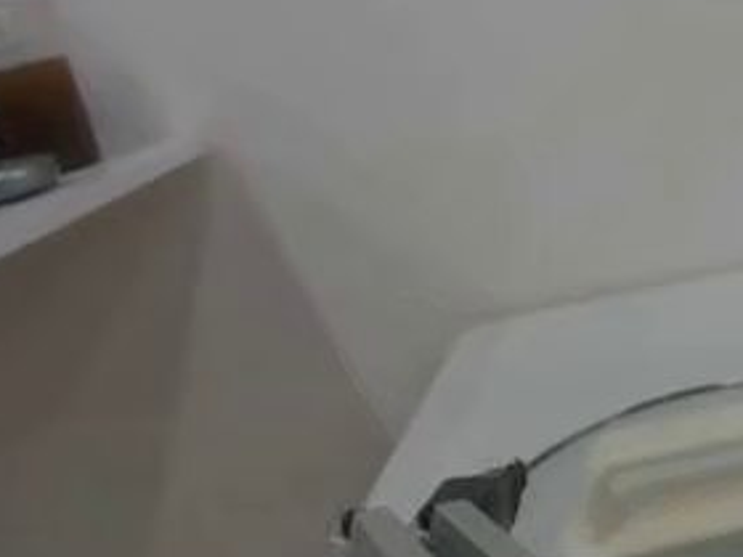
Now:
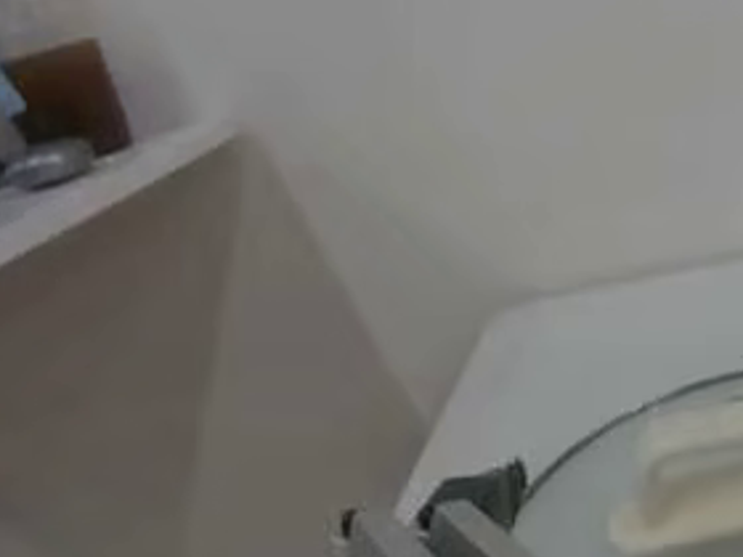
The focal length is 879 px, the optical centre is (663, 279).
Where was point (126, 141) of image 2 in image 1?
[93, 157]
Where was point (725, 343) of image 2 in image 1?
[687, 360]
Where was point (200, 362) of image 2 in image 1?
[167, 378]
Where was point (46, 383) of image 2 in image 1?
[11, 399]
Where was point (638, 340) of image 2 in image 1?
[601, 357]
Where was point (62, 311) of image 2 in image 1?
[28, 327]
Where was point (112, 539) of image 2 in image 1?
out of view
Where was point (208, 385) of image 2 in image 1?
[175, 402]
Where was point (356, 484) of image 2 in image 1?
[324, 502]
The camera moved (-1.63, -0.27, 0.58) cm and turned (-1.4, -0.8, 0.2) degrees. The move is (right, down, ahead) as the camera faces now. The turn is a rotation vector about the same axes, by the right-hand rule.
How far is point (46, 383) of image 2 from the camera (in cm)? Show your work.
Match in image 1: (11, 399)
Lens distortion: too large to triangulate
Depth by eye ~ 80.9 cm
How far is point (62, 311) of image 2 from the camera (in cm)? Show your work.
Match in image 1: (28, 327)
Lens distortion: too large to triangulate
Depth by eye ~ 77.4 cm
